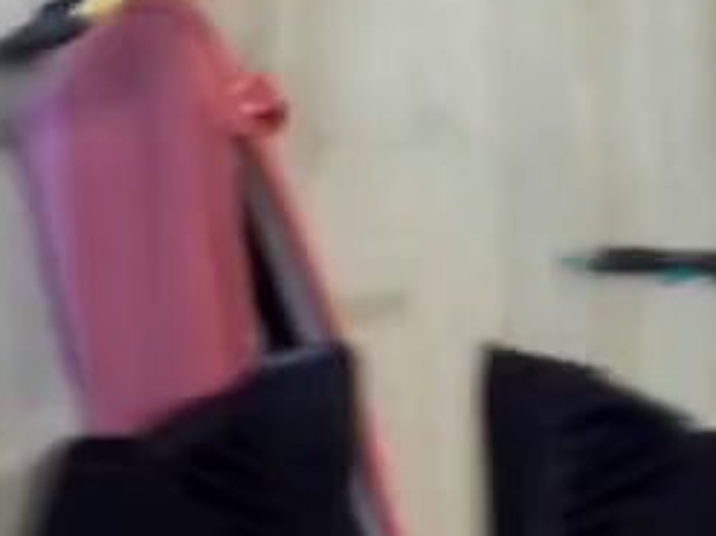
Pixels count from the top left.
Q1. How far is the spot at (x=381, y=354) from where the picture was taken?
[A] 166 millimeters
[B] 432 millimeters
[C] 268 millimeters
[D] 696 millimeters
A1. B

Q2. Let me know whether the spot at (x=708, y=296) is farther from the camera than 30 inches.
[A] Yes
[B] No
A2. B

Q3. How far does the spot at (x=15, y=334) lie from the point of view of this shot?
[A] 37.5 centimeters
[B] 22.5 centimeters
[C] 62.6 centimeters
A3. A

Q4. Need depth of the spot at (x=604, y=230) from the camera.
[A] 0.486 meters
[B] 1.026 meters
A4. A

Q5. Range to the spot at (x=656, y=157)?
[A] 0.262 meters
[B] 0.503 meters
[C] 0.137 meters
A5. B

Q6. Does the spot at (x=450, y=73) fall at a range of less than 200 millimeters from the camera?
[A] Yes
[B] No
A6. B

